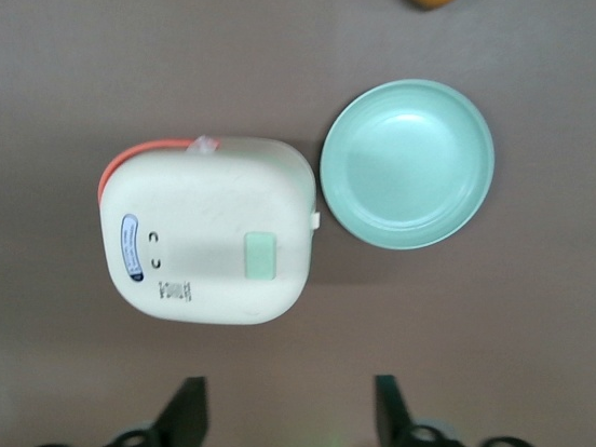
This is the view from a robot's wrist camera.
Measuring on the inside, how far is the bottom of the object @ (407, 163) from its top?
around 1.7 centimetres

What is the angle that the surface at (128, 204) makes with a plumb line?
around 85°

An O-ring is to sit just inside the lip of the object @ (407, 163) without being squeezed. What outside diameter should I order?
around 18.9 centimetres

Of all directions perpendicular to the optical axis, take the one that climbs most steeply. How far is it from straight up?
around 71°

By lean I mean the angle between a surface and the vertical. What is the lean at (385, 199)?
around 88°

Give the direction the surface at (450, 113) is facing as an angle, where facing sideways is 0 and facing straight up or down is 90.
around 67°

